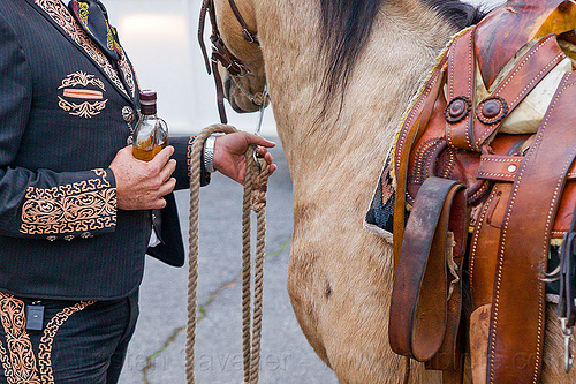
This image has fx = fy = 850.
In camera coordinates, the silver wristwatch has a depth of 1.95 meters.
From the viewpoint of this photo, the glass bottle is 1.74 meters away.
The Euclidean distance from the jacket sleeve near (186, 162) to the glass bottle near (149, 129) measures 0.23 meters.
